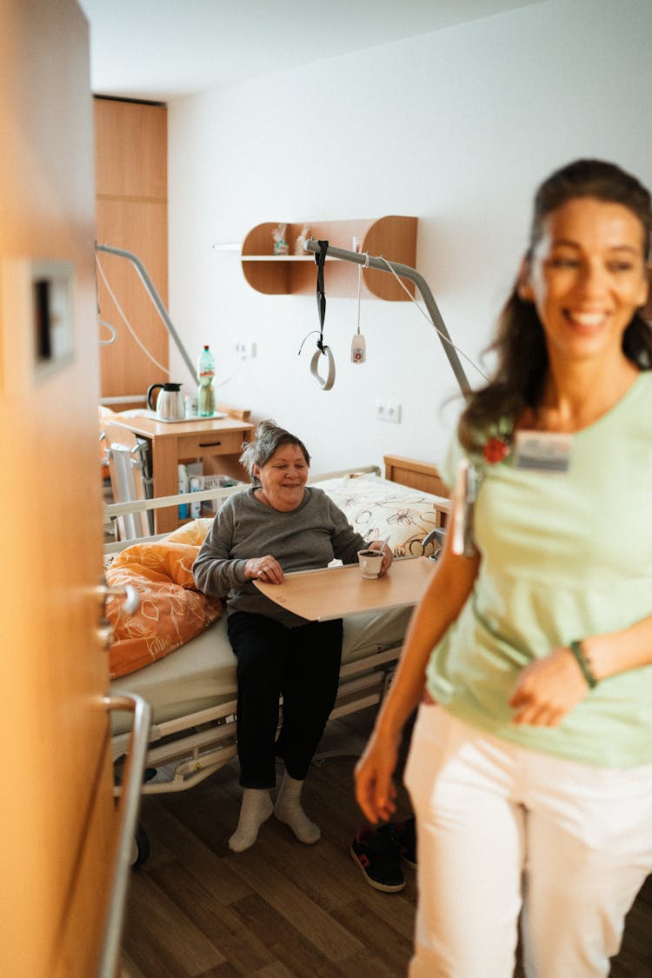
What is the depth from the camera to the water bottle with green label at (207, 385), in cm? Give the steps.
Edges: (206, 344), (206, 417)
Physical span across the line of sight ≈ 38.9 cm
Apparent span = 417 − 344 = 73 px
Focal length ≈ 910 px
Depth = focal length × physical span / apparent span = 910 × 38.9 / 73 = 484.9 cm
